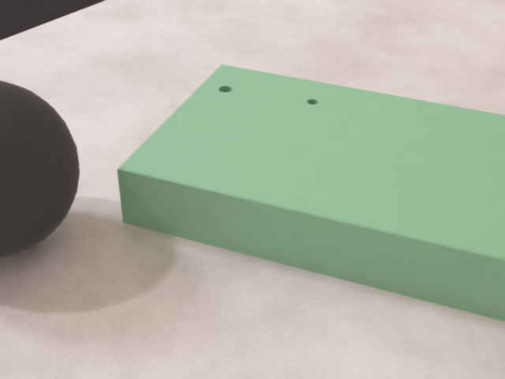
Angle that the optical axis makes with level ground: 35 deg
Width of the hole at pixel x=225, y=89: 0.6 cm
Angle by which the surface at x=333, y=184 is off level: 0 deg
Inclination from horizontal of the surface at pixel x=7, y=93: 23 deg
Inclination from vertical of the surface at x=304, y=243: 0 deg
